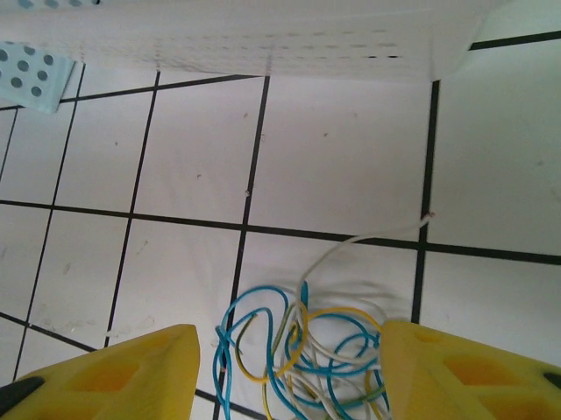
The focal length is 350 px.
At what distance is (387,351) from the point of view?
3.44 inches

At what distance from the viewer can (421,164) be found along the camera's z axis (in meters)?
0.169

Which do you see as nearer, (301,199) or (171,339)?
(171,339)

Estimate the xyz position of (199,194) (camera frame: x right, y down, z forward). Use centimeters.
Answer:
(-5.3, -1.3, 22.8)

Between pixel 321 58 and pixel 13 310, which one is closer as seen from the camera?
pixel 321 58

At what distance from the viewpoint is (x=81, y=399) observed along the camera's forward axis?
58 mm

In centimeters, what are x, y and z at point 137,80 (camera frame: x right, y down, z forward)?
(-11.5, -10.7, 27.7)

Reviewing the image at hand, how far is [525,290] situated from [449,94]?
0.096 meters

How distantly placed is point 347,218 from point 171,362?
0.414 ft

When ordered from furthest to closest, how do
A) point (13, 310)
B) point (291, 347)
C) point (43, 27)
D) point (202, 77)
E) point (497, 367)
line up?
point (13, 310)
point (202, 77)
point (291, 347)
point (43, 27)
point (497, 367)

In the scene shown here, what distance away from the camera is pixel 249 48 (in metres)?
0.152

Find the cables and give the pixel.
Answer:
[302, 354]

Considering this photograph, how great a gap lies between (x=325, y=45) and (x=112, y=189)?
204 millimetres

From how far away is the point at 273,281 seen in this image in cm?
19.4

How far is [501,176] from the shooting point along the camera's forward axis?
153 millimetres

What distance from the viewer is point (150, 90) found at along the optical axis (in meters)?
0.268

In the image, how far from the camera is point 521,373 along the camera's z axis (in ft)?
0.205

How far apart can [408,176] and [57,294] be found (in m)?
0.278
